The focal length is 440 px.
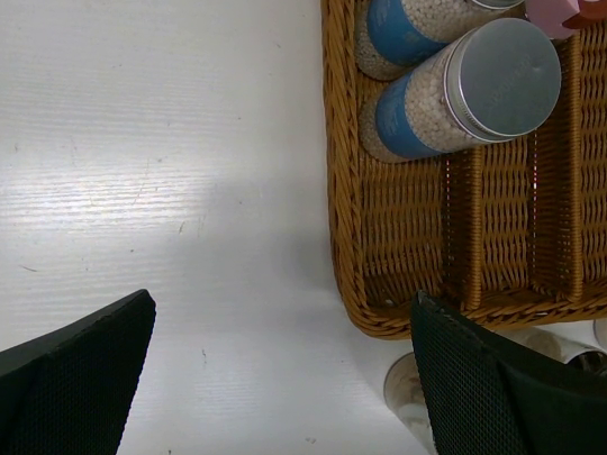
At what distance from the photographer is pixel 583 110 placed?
400mm

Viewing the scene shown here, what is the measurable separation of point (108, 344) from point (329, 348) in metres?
0.280

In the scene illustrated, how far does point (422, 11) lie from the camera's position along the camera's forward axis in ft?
0.837

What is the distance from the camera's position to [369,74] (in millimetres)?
350

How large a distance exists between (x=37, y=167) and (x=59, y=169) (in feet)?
0.048

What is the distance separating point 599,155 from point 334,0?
0.941 feet

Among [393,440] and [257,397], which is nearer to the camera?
[257,397]

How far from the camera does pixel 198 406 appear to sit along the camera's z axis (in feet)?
1.155

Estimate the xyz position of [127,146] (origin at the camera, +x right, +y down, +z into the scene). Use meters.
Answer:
(-0.132, -0.061, 0.332)

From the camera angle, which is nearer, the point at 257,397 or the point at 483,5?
the point at 483,5

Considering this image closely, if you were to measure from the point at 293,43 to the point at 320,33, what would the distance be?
0.078 ft

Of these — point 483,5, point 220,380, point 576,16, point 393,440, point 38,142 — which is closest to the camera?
point 483,5

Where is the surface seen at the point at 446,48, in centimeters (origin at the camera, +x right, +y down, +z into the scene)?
(7.6, -9.5, 23.8)

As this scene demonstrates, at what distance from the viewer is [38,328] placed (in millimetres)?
325

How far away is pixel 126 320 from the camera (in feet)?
0.406

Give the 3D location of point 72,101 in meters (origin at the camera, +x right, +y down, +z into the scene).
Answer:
(-0.169, -0.092, 0.322)

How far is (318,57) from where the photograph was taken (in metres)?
0.358

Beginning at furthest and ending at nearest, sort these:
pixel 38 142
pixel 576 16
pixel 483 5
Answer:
pixel 38 142
pixel 576 16
pixel 483 5

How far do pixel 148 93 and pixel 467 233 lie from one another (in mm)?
263

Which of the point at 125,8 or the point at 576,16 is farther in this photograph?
the point at 125,8

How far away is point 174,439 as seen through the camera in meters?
0.350

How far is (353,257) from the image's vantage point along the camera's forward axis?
12.14 inches

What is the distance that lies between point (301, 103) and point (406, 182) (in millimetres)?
108
